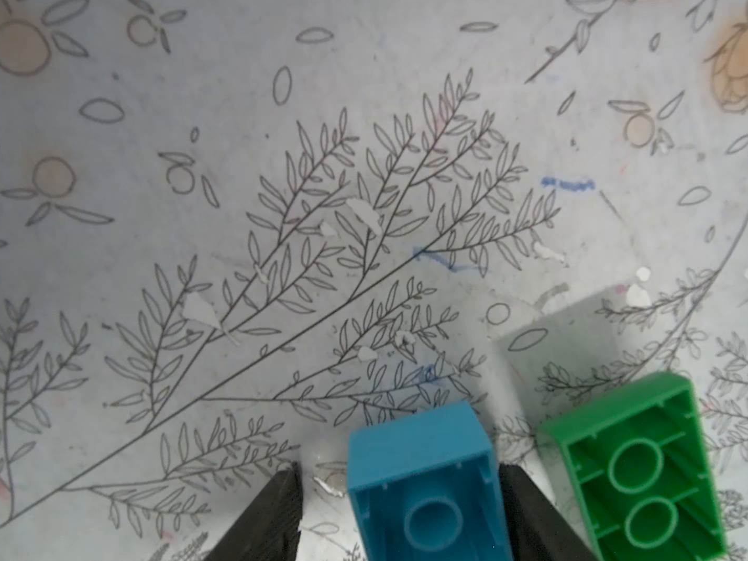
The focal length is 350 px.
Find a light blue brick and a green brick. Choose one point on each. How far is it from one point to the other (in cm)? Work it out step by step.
Light blue brick: at (424, 488), depth ≈ 7.9 cm
Green brick: at (640, 471), depth ≈ 8.6 cm
Difference in the image plane ≈ 5.3 cm
Depth difference = 8.6 - 7.9 = 0.7 cm
Straight-line distance = √(difference in the image plane² + depth difference²) = √(5.3² + 0.7²) = 5.3 cm
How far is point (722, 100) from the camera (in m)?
0.087
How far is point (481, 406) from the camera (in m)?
0.097
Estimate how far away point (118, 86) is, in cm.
7.6
